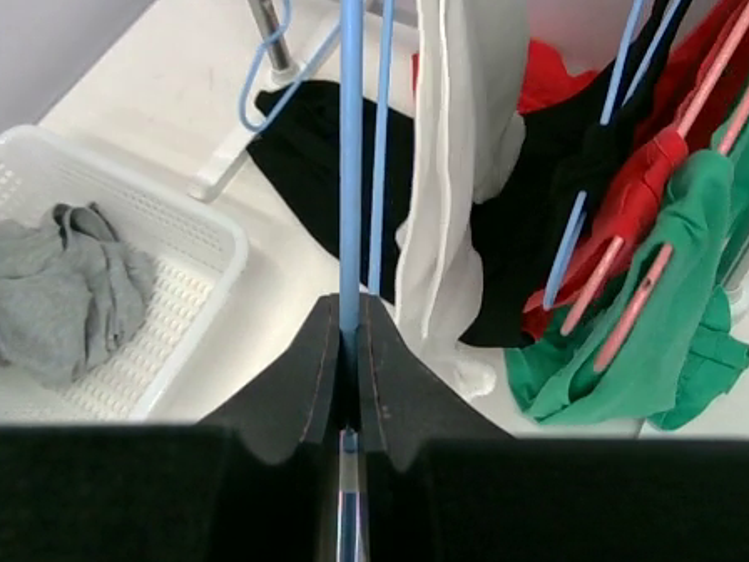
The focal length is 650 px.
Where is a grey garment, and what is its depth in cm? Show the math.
Pixel: (49, 295)
Edge pixels: (32, 227), (80, 375)
Size in pixels = √((80 - 32)² + (375 - 227)²) = 156 px
Physical size ≈ 15.5 cm
Depth = focal length · physical size / size in pixels = 650 · 15.5 / 156 = 64.6 cm
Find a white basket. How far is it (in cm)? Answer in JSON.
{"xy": [30, 169], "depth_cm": 73.0}
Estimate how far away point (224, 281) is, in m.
0.574
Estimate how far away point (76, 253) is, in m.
0.657
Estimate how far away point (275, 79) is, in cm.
77.4
